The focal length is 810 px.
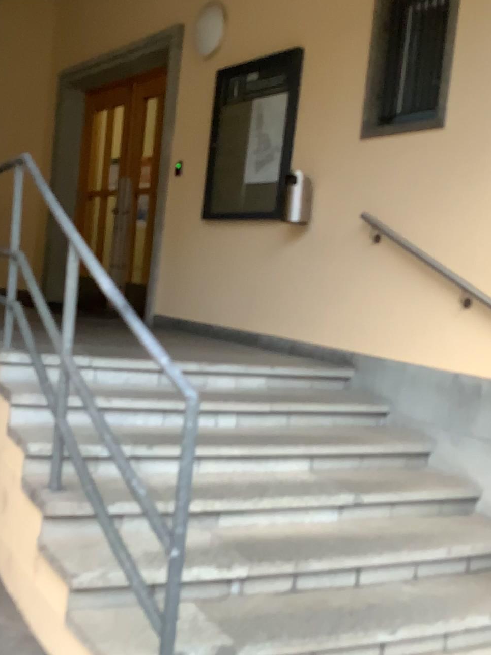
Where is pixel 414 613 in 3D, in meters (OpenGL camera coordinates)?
(0.64, -1.09, -3.10)

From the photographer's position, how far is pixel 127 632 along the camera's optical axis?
2.61 metres

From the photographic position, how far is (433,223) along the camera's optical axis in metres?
4.31

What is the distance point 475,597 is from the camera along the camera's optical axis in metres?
3.28

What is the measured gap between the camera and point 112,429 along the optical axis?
11.6 feet

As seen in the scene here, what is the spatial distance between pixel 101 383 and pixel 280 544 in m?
1.26

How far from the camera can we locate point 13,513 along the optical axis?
3139mm

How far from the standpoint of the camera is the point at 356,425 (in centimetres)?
433

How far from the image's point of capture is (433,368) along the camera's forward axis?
168 inches

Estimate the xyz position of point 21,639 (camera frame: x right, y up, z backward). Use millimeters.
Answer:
(-811, -1129, -2896)

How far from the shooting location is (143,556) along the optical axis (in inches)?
115

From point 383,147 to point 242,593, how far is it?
2749 millimetres

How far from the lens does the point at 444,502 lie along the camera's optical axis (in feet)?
12.6

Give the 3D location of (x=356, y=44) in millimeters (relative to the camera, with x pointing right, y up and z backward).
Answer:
(666, 1693, -4845)

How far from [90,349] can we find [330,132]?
6.48 feet

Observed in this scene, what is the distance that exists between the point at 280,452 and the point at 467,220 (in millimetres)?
1521
